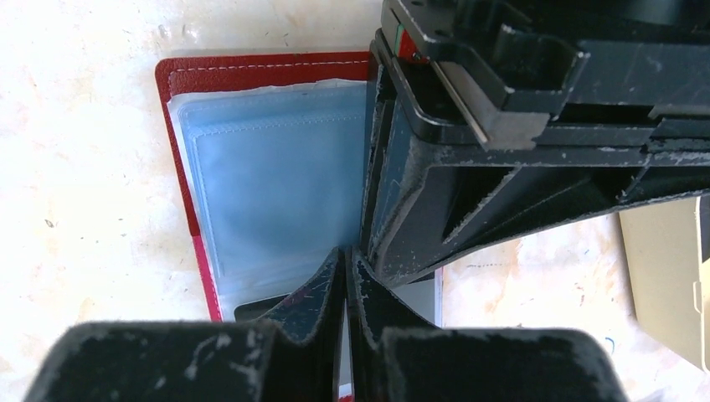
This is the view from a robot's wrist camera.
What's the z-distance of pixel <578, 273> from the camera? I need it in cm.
21.2
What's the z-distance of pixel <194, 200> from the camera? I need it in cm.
12.3
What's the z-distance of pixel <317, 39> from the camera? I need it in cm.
12.3
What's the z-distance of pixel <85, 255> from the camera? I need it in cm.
12.2
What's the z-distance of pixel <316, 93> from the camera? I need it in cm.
12.4
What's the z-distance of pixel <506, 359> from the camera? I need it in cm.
3.2
